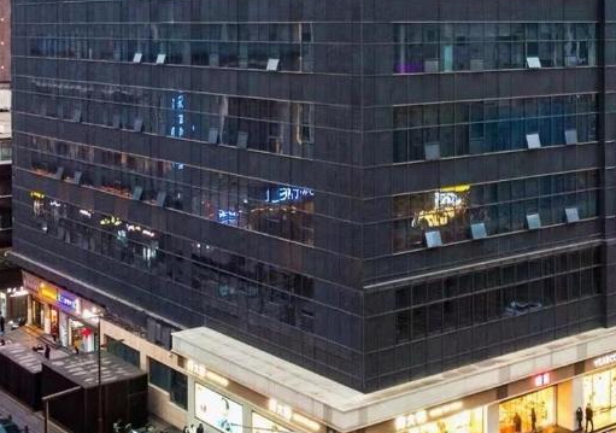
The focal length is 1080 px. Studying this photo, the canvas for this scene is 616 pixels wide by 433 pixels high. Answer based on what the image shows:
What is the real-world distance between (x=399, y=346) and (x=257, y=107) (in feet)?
46.2

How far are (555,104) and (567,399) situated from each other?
616 inches

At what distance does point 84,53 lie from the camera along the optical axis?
232 ft

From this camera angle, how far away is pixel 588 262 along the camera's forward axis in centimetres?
5689

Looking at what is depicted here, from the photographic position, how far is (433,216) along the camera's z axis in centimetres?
5018

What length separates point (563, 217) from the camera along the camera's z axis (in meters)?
55.5

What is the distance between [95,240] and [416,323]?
27.9m

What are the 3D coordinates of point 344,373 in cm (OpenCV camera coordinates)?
(167, 708, 4953)

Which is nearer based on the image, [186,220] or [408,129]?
[408,129]

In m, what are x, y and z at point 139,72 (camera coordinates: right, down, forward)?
(-9.98, -8.54, 64.47)

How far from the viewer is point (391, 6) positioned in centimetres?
4765

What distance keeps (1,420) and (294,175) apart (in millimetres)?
21970

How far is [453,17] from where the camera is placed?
4995cm

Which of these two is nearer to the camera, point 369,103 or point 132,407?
point 369,103

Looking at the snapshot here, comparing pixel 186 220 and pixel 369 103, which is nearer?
pixel 369 103

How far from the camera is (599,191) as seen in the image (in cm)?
5694

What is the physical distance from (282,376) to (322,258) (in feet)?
19.7

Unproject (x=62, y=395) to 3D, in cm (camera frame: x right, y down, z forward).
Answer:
(-1256, 910, 5758)

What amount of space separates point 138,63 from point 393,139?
22.0 meters

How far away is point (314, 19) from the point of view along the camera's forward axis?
4970cm

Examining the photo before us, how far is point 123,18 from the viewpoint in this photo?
6594 cm
